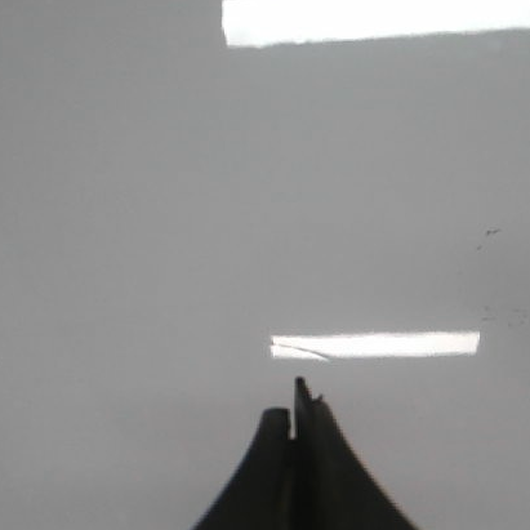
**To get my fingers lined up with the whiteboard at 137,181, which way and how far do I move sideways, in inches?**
Estimate: 4 inches left.

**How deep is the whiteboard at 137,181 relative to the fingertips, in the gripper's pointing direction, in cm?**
Roughly 32 centimeters.

